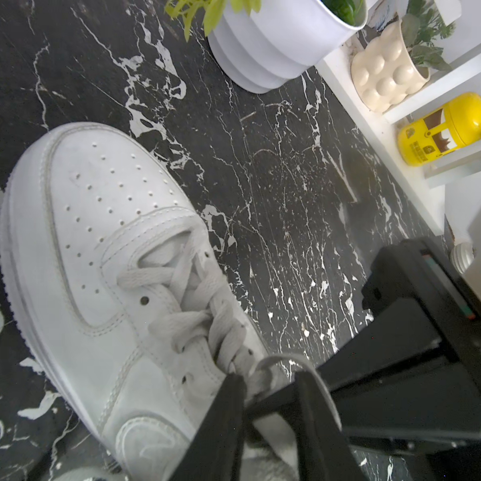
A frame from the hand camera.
(1) Would shifting the gripper slightly rightward, as seen by the camera, bring it nearer to the sneaker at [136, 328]?
Solution: no
(2) Rotating the image by a full turn, which half holds the sneaker, left or right?
Solution: left
(3) From the viewpoint of someone looking back toward the camera, is the white flower pot at [388, 77] on their right or left?
Solution: left
